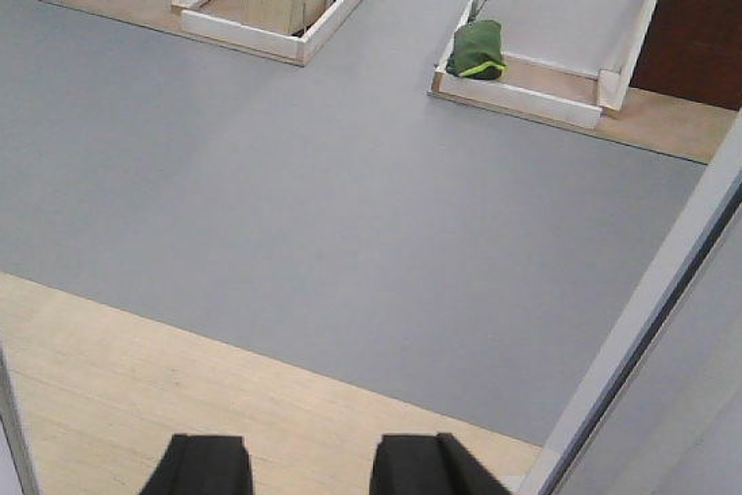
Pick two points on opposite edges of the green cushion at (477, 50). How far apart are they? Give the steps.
Actual span ≈ 16.8 cm
Edge pixels: (453, 50), (500, 50)
Span in pixels = 500 - 453 = 47 px
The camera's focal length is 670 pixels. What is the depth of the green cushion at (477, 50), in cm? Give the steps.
Distance from the camera = focal length × actual span / span in pixels = 670 × 16.8 / 47 = 239.5 cm
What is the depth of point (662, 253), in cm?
44.6
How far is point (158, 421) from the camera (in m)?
1.30
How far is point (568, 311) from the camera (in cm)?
172.6
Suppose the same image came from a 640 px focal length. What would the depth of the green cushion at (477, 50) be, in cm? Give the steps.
Distance from the camera = focal length × actual span / span in pixels = 640 × 16.8 / 47 = 228.8 cm
